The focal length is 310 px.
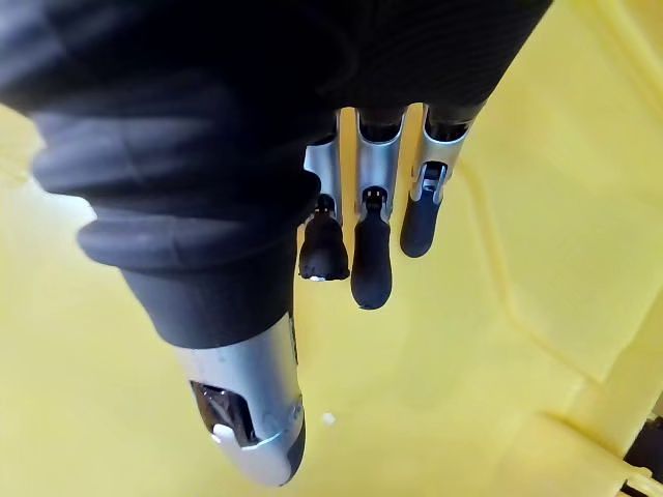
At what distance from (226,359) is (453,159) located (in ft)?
0.350

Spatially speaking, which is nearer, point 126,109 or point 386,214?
point 126,109

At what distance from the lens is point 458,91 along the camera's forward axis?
72 mm

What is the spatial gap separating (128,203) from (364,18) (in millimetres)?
46

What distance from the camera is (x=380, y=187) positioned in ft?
0.406

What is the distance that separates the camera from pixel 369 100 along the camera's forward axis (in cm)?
7.3

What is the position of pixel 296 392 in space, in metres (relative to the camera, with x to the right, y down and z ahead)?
(-0.006, 0.030, 0.070)

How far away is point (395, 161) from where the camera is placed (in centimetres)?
11.9

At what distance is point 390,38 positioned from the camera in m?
0.054

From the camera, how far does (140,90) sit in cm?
4.0

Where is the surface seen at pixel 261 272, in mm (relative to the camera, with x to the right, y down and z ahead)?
(-11, 2, 55)

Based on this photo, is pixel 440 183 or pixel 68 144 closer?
pixel 68 144

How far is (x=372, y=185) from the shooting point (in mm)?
124

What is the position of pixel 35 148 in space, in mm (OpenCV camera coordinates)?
(-102, -40, 110)

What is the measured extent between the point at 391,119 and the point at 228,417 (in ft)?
0.324

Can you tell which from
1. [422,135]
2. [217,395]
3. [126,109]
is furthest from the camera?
[422,135]

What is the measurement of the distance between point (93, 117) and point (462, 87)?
0.071 meters

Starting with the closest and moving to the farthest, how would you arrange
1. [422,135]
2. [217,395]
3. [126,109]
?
[126,109] < [217,395] < [422,135]

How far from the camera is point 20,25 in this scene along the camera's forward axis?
0.036 m

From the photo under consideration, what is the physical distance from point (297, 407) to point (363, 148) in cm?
9.1

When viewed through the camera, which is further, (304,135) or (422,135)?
(422,135)

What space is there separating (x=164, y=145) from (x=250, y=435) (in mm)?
57

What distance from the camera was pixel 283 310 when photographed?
0.062m
